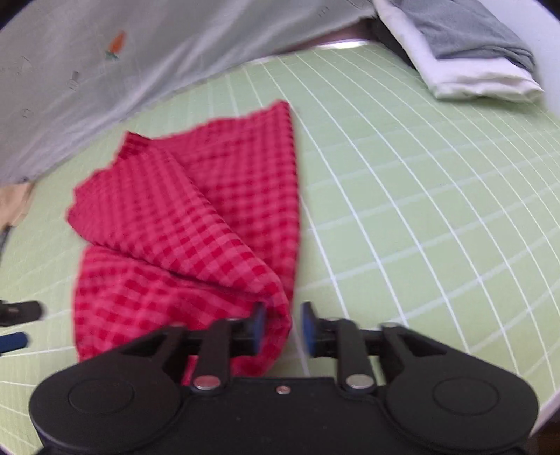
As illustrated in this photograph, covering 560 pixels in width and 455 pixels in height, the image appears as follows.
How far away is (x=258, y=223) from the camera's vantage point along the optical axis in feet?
0.753

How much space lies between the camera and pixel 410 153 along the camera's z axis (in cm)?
25.5

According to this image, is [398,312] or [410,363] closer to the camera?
[410,363]

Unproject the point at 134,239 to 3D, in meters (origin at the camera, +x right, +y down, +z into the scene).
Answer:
(-0.140, -0.003, 0.211)

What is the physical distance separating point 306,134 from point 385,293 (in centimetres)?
20.7

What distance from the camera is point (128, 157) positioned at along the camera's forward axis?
12.67 inches

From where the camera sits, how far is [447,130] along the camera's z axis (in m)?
0.268

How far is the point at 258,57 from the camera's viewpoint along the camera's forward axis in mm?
455

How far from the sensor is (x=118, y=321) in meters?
0.155

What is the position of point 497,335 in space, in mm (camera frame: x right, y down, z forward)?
(167, 73, 148)

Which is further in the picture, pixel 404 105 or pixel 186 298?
pixel 404 105

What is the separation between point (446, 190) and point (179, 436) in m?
0.274

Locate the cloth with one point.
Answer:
[189,224]

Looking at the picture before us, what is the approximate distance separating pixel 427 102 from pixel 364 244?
27.1 centimetres

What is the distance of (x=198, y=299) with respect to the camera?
0.526 feet

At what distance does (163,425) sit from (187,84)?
1.943 feet

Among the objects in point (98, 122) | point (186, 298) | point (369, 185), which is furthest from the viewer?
point (98, 122)

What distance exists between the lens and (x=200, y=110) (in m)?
0.383

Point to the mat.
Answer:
(420, 196)
